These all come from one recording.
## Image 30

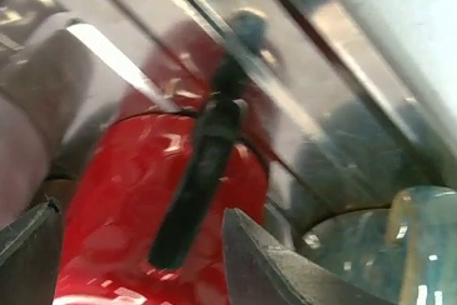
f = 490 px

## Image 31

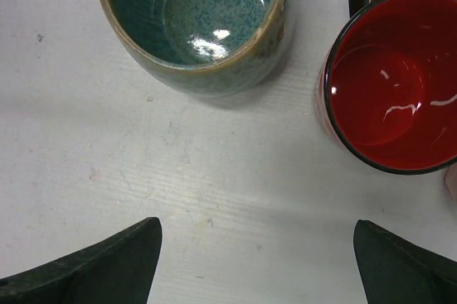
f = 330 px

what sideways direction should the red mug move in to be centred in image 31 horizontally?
left
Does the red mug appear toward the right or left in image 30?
left
